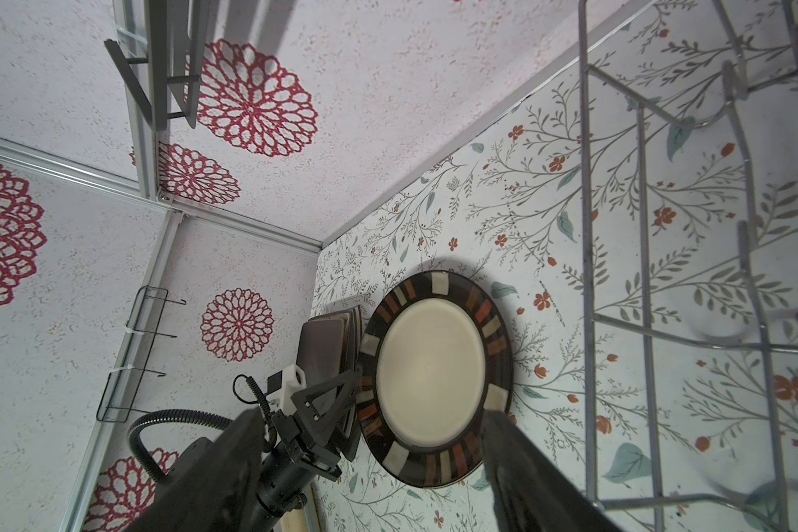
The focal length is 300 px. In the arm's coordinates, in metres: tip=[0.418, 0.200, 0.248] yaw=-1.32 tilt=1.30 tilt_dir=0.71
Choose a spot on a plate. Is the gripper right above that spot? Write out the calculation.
Plate: pixel (434, 362)
Where the gripper would land: (663, 443)
Offset right in the picture ≈ -0.184 m
Offset up in the picture ≈ 0.091 m
Picture right, in the arm's axes = (cos(yaw), sin(yaw)) = (cos(-1.32), sin(-1.32)) = (0.248, -0.969)
Picture up, in the arm's axes = (-sin(yaw), cos(yaw)) = (0.969, 0.248)
Move = offset right × picture right + offset up × picture up = -0.184 × (0.248, -0.969) + 0.091 × (0.969, 0.248) = (0.043, 0.201) m
Target = tip + move = (0.418, 0.200) + (0.043, 0.201) = (0.461, 0.401) m
Distance to move = √(0.043² + 0.201²) = 0.206 m
Lined up (within 0.02 m)? 0.206 ≥ 0.02, so no
